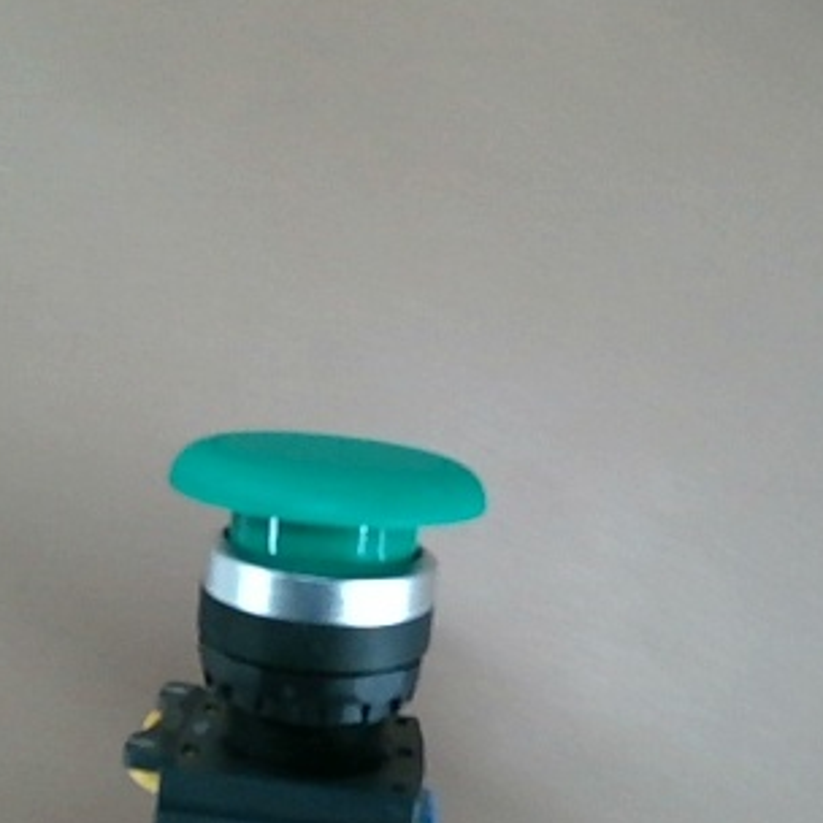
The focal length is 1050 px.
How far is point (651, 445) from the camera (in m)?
0.331
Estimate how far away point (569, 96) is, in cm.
33.5
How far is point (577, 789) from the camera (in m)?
0.329
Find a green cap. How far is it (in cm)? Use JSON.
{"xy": [323, 477], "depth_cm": 12.3}
